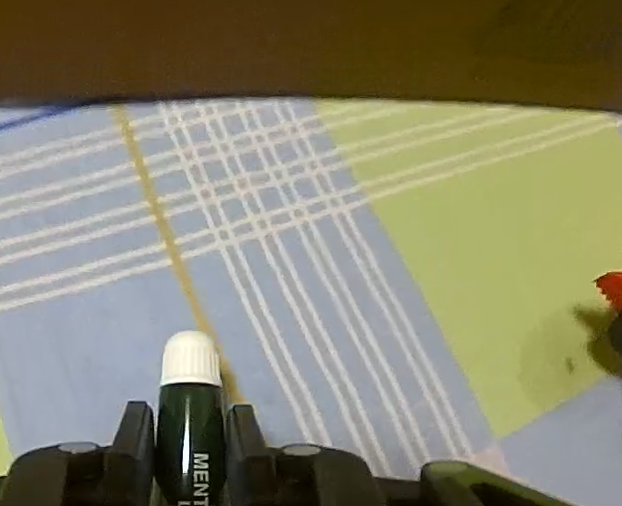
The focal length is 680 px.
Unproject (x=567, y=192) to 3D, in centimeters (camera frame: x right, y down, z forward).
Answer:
(11.4, -2.6, 28.4)

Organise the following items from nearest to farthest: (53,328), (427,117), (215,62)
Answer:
(53,328), (215,62), (427,117)

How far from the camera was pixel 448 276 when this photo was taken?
0.252 m

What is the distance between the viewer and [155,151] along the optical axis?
24.7 cm

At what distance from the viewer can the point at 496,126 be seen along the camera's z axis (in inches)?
11.48

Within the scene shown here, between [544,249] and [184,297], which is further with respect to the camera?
[544,249]

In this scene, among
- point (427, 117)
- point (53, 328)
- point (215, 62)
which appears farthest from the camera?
point (427, 117)

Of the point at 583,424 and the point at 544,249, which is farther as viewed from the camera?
the point at 544,249

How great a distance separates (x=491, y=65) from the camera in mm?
268

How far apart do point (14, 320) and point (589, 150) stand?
25.8 cm

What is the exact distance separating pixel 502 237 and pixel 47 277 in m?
0.174

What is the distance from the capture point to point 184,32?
8.78 inches

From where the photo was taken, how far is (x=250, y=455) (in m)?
0.110

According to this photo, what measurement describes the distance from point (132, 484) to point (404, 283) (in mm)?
162

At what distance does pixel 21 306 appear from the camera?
209mm

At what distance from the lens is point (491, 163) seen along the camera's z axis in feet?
0.923

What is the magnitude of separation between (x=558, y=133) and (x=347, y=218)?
121 mm

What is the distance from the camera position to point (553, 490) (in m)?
0.219

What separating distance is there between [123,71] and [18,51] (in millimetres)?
40

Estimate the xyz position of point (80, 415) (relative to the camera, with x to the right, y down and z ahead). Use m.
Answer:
(-0.071, 0.051, 0.198)

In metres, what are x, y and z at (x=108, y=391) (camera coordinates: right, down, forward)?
(-0.063, 0.044, 0.203)

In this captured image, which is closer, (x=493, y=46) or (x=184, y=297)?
(x=184, y=297)

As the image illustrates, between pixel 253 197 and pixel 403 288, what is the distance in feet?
0.211
